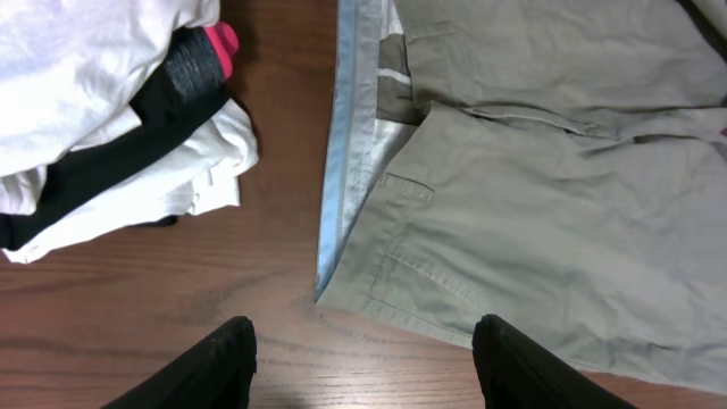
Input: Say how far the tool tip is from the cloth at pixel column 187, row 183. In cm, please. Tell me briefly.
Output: Looks like 25.1 cm.
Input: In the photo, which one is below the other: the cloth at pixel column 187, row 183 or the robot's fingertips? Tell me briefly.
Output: In the photo, the robot's fingertips are below the cloth at pixel column 187, row 183.
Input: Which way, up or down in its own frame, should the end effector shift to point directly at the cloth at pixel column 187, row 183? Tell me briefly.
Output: The gripper should go down.
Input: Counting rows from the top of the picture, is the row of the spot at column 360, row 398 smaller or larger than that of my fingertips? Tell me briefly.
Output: The row number is larger for the spot at column 360, row 398.
